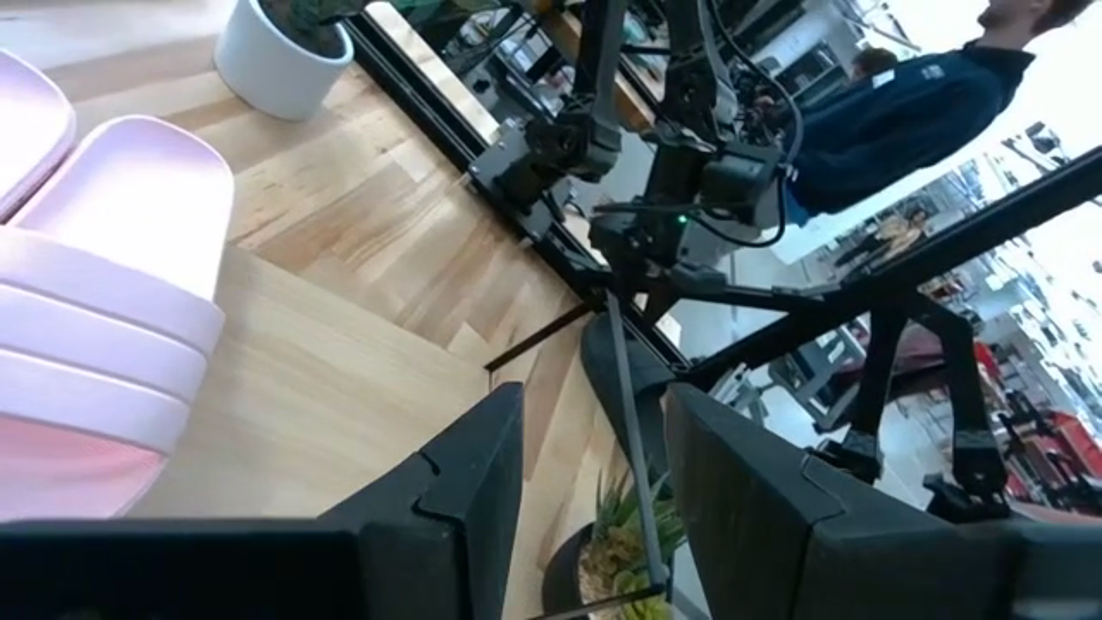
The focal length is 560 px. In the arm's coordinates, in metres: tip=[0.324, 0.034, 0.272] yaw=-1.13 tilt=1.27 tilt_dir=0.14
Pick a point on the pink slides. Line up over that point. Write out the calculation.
Pink slides: at (86, 293)
Going straight down, the gripper lands: below the image
Offset right in the image: about -0.103 m
Offset up in the image: about 0.101 m
Image right, in the arm's axes = (cos(yaw), sin(yaw)) = (cos(-1.13), sin(-1.13)) = (0.427, -0.904)
Image up, in the arm's axes = (-sin(yaw), cos(yaw)) = (0.904, 0.427)
Move = offset right * image right + offset up * image up = -0.103 * (0.427, -0.904) + 0.101 * (0.904, 0.427) = (0.047, 0.136) m
Target = tip + move = (0.324, 0.034) + (0.047, 0.136) = (0.371, 0.170) m
Length of the move = sqrt(0.047^2 + 0.136^2) = 0.144 m
Lined up before the move (within 0.02 m)? 0.144 >= 0.02, so no
